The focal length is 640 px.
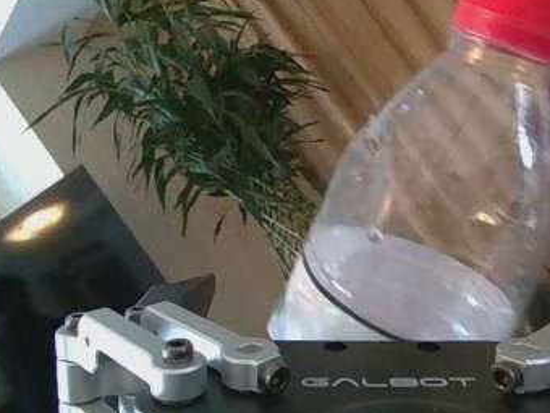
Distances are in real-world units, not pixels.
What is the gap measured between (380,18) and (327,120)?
20.61 inches

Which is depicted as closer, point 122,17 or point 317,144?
point 122,17

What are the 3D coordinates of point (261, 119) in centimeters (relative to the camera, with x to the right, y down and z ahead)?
(-4.3, -29.9, 214.9)

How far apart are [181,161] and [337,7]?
910 mm

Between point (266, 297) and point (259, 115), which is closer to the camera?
point (259, 115)

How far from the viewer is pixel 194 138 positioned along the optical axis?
215.8cm

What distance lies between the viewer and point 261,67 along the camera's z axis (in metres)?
2.13

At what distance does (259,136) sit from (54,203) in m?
0.94

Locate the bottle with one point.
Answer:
[447, 183]

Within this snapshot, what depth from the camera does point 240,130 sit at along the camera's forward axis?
216.2 cm

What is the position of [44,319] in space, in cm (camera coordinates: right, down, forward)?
(-83.3, 40.6, 244.9)

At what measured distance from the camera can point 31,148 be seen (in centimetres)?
281.1

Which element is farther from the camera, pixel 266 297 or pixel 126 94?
pixel 266 297

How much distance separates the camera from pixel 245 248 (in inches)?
124.54

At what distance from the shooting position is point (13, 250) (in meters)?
2.48

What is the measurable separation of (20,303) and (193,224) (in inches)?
33.15

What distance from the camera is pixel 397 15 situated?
7.805 ft

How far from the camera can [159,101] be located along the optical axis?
2169mm
